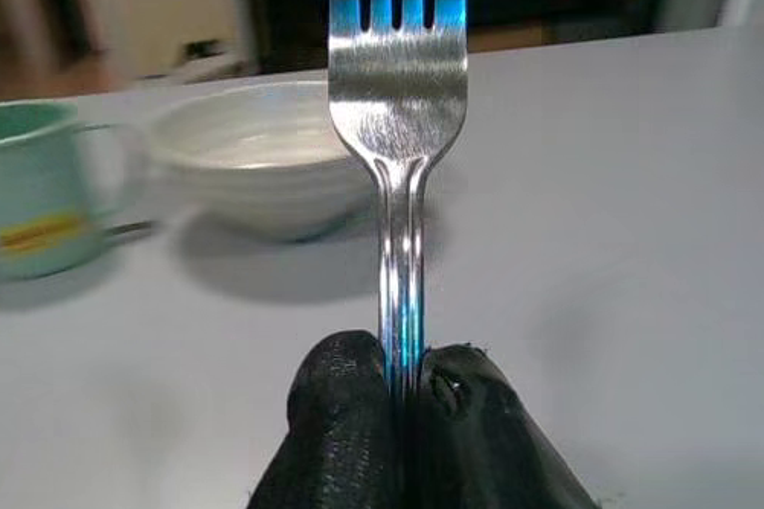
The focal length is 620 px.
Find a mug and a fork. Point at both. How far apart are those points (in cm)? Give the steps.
Mug: pixel (29, 212), depth ≈ 31.4 cm
Fork: pixel (398, 75), depth ≈ 11.7 cm
Offset across the image ≈ 17.1 cm
Depth offset = 31.4 - 11.7 = 19.7 cm
Total distance = √(offset across the image² + depth offset²) = √(17.1² + 19.7²) = 26.1 cm
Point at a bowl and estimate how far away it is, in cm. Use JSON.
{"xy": [256, 151], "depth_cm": 40.2}
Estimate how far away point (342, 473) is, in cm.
6.4
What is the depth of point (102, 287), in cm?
32.7
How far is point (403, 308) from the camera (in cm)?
10.1
